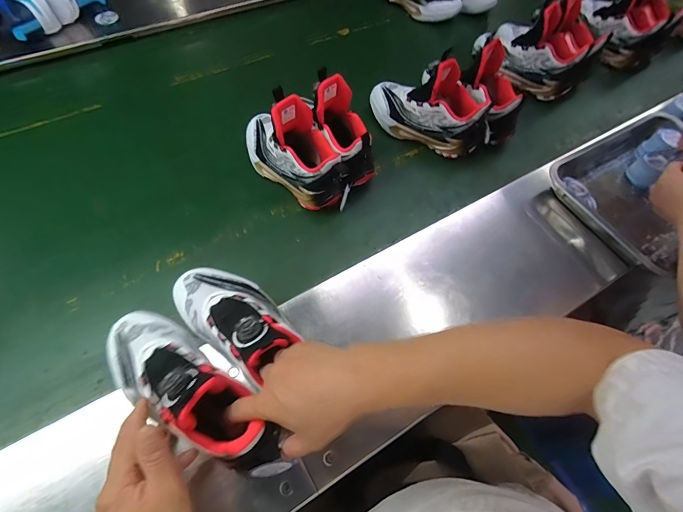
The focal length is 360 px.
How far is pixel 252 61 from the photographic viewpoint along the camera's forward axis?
0.862m

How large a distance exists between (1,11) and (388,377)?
3.478 feet

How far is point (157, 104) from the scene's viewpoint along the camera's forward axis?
0.774 metres

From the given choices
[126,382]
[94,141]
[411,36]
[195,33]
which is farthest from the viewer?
[411,36]

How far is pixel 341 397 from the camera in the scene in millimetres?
299

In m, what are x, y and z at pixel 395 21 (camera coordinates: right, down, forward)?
(0.148, -0.643, 0.978)

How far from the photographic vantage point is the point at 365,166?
0.639 meters

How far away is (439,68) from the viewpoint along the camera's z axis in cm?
63.8

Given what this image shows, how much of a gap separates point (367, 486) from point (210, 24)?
3.538ft

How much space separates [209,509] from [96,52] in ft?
3.311

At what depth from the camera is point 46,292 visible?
55.9 centimetres

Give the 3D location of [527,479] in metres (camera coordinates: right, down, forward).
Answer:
(0.241, 0.289, 0.461)

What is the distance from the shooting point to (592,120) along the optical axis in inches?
31.73

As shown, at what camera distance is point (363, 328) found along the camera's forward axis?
524 millimetres

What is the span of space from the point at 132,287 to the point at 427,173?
1.848ft

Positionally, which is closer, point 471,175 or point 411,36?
point 471,175

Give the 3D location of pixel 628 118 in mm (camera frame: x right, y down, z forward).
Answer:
(669, -320, 831)

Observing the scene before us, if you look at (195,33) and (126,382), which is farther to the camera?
(195,33)

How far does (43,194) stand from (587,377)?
0.838 m

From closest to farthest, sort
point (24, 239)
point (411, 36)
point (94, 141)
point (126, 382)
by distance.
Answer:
point (126, 382), point (24, 239), point (94, 141), point (411, 36)

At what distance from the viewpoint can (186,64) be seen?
84.4 centimetres

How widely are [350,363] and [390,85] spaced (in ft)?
2.107
